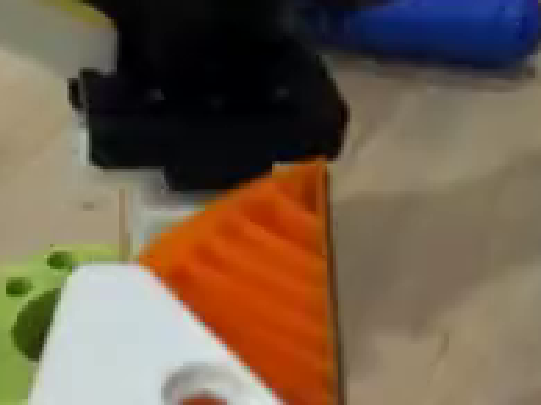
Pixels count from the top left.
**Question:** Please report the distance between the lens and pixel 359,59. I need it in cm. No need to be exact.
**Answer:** 51 centimetres.

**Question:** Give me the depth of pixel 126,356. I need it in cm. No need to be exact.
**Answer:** 12 centimetres.

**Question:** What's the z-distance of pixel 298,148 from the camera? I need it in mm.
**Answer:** 253 millimetres.

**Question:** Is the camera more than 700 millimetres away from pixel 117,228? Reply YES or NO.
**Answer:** NO.

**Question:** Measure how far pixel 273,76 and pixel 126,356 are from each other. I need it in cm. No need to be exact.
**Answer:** 15 centimetres.

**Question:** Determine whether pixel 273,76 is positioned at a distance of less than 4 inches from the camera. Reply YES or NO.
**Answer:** NO.

